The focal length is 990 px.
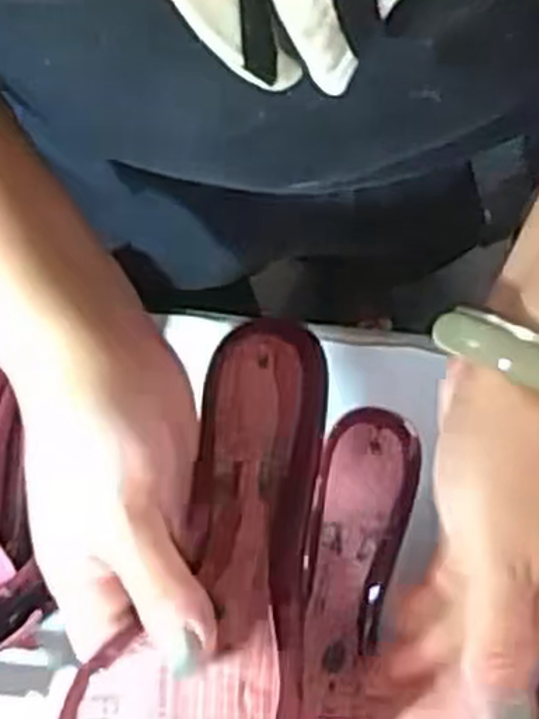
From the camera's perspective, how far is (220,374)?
420 mm

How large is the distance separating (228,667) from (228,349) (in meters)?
0.131

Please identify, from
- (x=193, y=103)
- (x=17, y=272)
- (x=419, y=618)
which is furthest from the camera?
(x=419, y=618)

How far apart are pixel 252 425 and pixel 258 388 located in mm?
16

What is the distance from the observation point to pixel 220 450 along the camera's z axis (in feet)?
1.327

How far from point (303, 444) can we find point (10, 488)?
15.6cm

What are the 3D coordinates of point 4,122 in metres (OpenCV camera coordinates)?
(-0.098, -0.088, 0.363)

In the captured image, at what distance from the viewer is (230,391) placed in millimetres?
415

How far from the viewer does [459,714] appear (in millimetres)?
369

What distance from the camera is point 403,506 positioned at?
519 mm

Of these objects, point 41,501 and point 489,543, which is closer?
point 489,543

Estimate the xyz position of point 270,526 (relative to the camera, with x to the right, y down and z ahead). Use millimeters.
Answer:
(1, 62, 383)

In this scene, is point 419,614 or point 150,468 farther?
point 419,614

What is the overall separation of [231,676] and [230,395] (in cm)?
11.2

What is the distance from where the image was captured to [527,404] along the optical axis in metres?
0.315

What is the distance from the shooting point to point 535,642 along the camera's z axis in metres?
0.323

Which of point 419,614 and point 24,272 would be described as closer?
point 24,272

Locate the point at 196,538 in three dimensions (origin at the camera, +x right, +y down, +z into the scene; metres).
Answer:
(-0.027, 0.067, 0.385)

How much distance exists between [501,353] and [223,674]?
0.473 ft

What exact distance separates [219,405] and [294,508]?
2.13 inches

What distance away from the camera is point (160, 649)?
1.158 ft

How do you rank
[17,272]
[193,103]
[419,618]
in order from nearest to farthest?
[193,103]
[17,272]
[419,618]

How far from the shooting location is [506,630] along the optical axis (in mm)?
321
